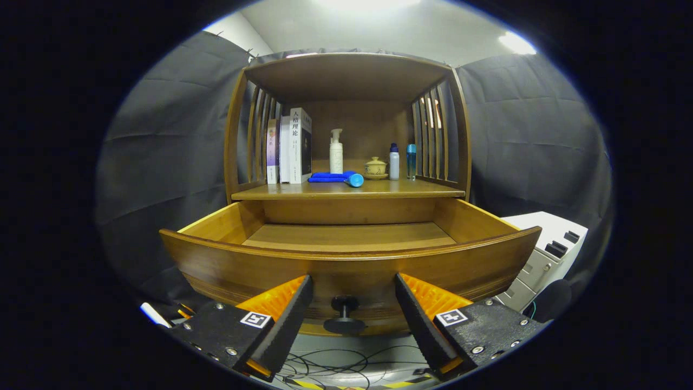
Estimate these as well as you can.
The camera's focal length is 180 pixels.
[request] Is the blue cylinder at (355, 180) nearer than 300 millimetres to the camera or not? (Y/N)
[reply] N
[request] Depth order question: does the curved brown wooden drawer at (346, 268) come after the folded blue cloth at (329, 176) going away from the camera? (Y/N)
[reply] N
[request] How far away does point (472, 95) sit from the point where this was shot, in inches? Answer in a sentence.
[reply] The camera is separated from point (472, 95) by 34.5 inches.
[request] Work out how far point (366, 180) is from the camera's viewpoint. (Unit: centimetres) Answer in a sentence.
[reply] Point (366, 180) lies at roughly 57.1 centimetres from the camera.
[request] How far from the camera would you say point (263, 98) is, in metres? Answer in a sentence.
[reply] The depth of point (263, 98) is 0.417 metres.
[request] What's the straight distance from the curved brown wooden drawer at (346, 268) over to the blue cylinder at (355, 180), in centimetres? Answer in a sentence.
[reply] The vector from the curved brown wooden drawer at (346, 268) to the blue cylinder at (355, 180) has a length of 30.4 centimetres.
